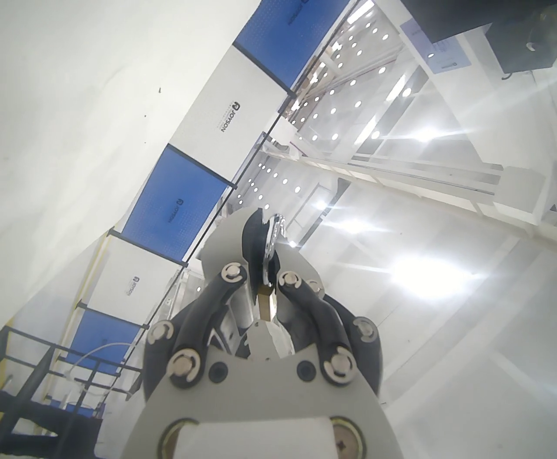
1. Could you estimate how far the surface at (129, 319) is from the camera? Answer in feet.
Close to 12.3 feet.
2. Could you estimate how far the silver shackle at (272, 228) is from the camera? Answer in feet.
Close to 0.4 feet.
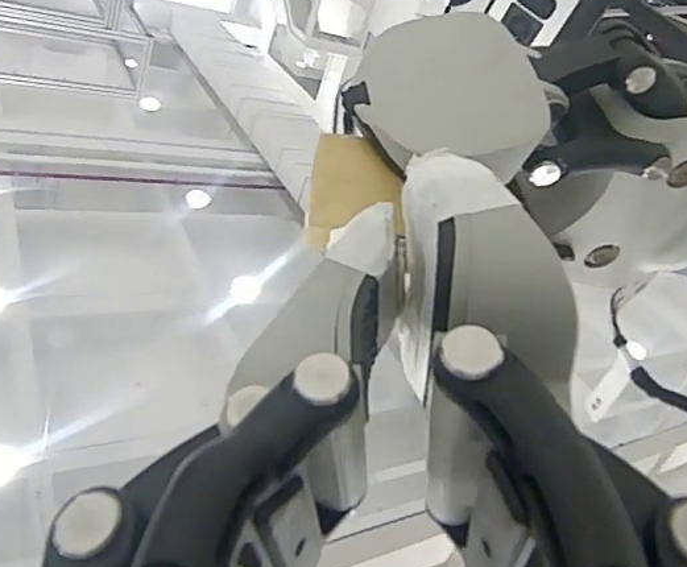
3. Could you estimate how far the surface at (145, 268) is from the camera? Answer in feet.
Close to 14.3 feet.
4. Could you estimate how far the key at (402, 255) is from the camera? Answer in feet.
Close to 0.4 feet.
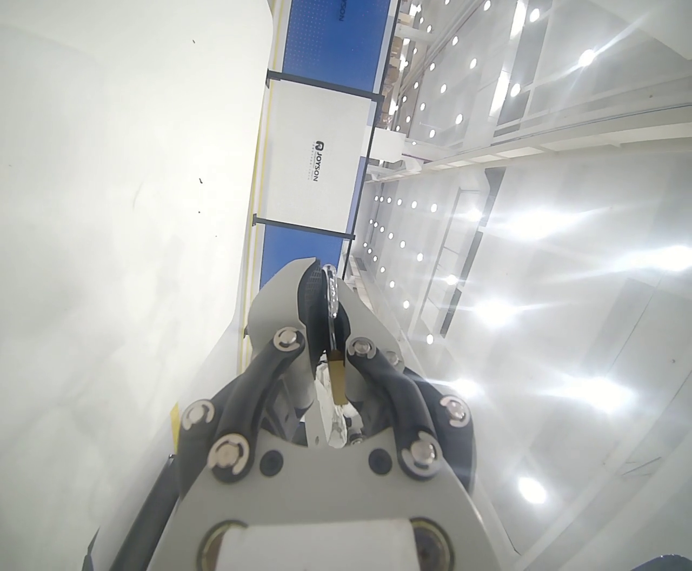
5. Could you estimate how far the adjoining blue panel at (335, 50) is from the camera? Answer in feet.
Close to 7.6 feet.
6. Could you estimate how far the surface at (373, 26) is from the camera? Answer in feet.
Close to 7.4 feet.
